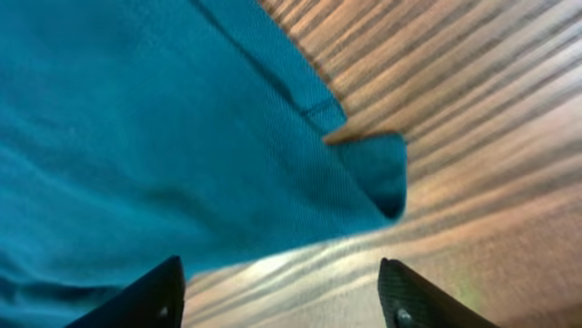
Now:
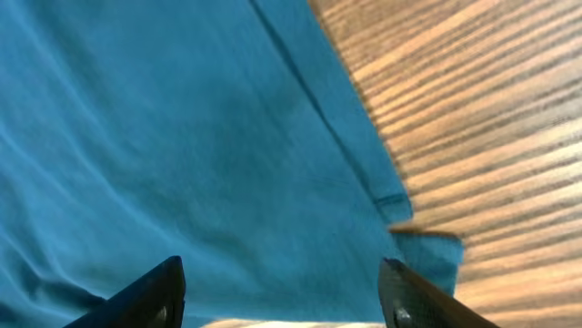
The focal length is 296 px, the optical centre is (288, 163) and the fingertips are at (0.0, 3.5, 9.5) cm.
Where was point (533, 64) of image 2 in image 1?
out of view
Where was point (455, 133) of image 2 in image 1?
[366, 13]
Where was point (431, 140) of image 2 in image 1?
[344, 30]
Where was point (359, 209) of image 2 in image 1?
[288, 125]
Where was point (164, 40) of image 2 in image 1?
out of view
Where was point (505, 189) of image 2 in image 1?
[433, 66]
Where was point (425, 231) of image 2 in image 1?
[364, 135]
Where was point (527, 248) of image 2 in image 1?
[470, 127]
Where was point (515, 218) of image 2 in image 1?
[450, 97]
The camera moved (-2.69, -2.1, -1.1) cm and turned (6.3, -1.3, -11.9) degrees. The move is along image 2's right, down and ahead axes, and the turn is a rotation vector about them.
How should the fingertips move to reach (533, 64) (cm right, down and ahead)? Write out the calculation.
Same point in image 1: out of view, so can't triangulate
Depth ≈ 9.8 cm
Right of the camera ≈ 8.3 cm
Down from the camera ≈ -3.3 cm
From the fingertips = (right, down, depth) - fingertips = (8.3, -3.3, 9.8) - (0.0, 3.5, 9.5) = (8.3, -6.8, 0.3) cm
Is that point where the fingertips would close? no
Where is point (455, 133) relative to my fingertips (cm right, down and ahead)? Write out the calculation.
Same point in image 1: (366, 13)
Lens distortion: small
Without the rotation = (366, 13) rotated by (-6.3, 1.3, 11.9) degrees = (395, 70)
Disparity in y = 70 - 133 = -63 px
Pixels from centre = 70 - 163 = -93 px
Depth = (focal length * move down - pixels from centre * move ahead) / disparity = (296 * (-2.1) - (-93) * (-1.1)) / (-63) = (-621.6 - 102.3) / (-63) = -723.9 / (-63) = 11.5 cm
Right of the camera = (x - centre x) * depth / focal length = (455 - 288) * 11.5 / 296 = 6.5 cm
Down from the camera = (y - centre y) * depth / focal length = (133 - 163) * 11.5 / 296 = -1.2 cm
From the fingertips = (right, down, depth) - fingertips = (6.5, -1.2, 11.5) - (0.0, 3.5, 9.5) = (6.5, -4.7, 2.0) cm
Is that point where the fingertips would close? no
